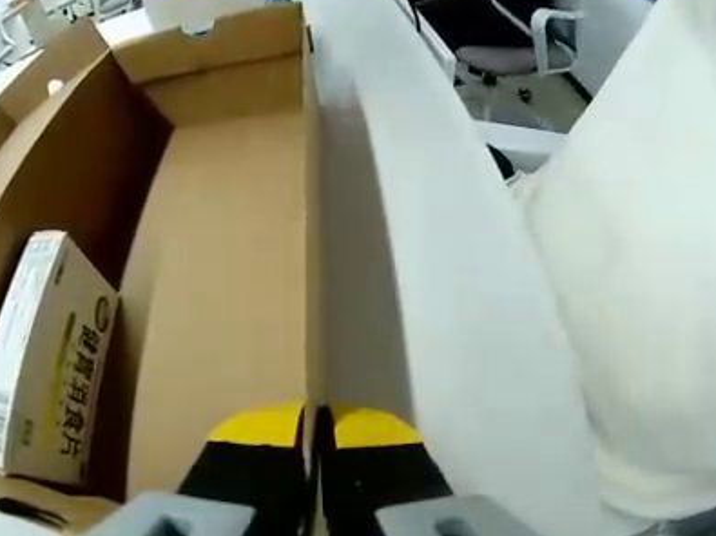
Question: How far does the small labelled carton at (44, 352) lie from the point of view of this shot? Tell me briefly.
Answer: Roughly 12.0 cm from the viewpoint.

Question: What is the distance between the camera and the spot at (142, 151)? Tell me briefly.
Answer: It's roughly 25.5 cm from the lens.

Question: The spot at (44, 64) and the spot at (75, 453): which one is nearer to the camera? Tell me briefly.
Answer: The spot at (75, 453) is nearer.

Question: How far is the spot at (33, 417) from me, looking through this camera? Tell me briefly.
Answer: The camera is 10.6 cm from the spot at (33, 417).

